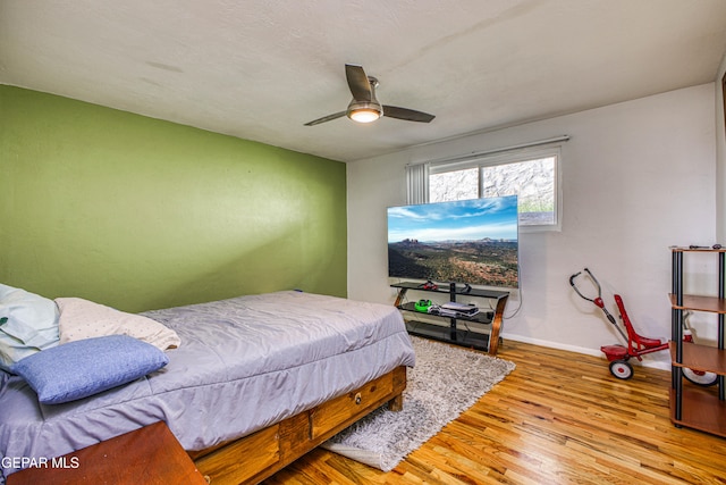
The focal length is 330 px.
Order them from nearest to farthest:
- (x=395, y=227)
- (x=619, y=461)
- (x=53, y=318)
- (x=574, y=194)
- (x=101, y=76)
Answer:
(x=53, y=318) < (x=619, y=461) < (x=101, y=76) < (x=574, y=194) < (x=395, y=227)

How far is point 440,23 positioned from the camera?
1910mm

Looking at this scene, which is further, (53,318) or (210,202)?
(210,202)

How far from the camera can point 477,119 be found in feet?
11.5

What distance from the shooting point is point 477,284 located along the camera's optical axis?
3.71m

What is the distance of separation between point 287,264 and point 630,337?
3.76m

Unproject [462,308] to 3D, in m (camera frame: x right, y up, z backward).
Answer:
(1.11, -0.73, -3.72)

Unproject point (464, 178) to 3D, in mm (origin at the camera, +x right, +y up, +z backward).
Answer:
(1282, 802, -4211)

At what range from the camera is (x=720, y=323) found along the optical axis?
2.40 metres

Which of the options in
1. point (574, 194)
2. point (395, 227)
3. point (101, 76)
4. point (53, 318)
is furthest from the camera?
point (395, 227)

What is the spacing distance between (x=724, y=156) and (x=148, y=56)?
4.15m

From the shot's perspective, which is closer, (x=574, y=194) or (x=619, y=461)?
(x=619, y=461)

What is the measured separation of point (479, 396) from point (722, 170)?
2561 millimetres

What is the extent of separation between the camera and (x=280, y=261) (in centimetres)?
443

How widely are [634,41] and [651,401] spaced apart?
2.48m

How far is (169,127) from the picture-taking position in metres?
3.40

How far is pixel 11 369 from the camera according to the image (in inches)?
49.5

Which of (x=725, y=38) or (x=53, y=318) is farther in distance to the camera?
(x=725, y=38)

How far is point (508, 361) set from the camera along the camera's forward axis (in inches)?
126

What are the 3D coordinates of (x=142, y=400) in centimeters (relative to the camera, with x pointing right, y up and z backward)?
(-80, -57, -121)

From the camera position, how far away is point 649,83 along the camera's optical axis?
8.95 feet

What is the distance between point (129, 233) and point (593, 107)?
4.60 m

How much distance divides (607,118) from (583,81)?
0.80 m
